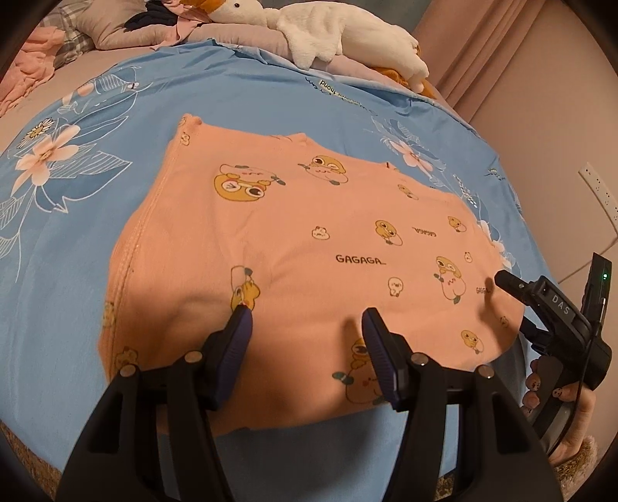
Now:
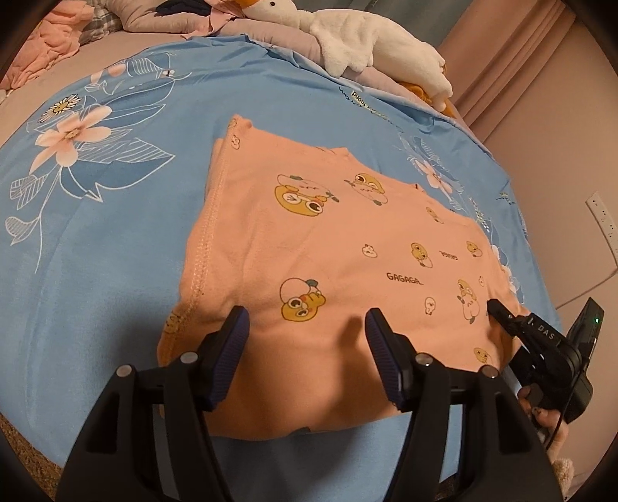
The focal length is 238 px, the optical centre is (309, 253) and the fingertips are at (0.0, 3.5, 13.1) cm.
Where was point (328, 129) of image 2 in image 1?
[289, 118]
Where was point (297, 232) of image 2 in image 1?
[234, 219]
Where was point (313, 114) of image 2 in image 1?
[274, 106]
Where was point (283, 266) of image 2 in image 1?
[215, 256]
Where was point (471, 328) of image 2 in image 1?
[455, 309]
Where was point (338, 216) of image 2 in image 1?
[284, 199]
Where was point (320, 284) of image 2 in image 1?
[255, 272]
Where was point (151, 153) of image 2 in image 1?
[111, 163]
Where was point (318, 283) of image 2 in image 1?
[253, 271]
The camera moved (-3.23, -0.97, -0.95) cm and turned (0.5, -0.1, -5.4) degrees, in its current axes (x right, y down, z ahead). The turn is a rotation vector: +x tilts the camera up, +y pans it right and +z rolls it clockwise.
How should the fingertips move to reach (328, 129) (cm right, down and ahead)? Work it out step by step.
Match in image 1: (289, 118)
Lens distortion: too large to triangulate
Estimated depth ≈ 27.6 cm
Right of the camera ≈ 2.4 cm
Down from the camera ≈ -15.9 cm
Offset = (right, down, depth) − fingertips = (2.4, -15.9, 27.6) − (0.0, 3.5, 13.1) = (2.4, -19.4, 14.5) cm
If I closed now, would that point be between the fingertips? no
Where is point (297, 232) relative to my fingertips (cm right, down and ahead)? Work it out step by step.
Match in image 1: (234, 219)
Lens distortion: small
Corrected for the turn = (234, 219) rotated by (-0.5, 0.1, 5.4) degrees = (238, 214)
Shift in x = 238 − 297 = -59 px
Pixels from centre = 238 − 309 = -71 px
Depth = (focal length × move right − pixels from centre × move ahead) / shift = (238 × (-3.23) − (-71) × (-0.95)) / (-59) = (-768.74 − 67.45) / (-59) = -836.19 / (-59) = 14.2 cm
Right of the camera = (x − centre x) × depth / focal length = (297 − 309) × 14.2 / 238 = -0.7 cm
Down from the camera = (y − centre y) × depth / focal length = (232 − 253) × 14.2 / 238 = -1.3 cm
Offset = (right, down, depth) − fingertips = (-0.7, -1.3, 14.2) − (0.0, 3.5, 13.1) = (-0.7, -4.8, 1.1) cm
If I closed now, would that point be between the fingertips? no
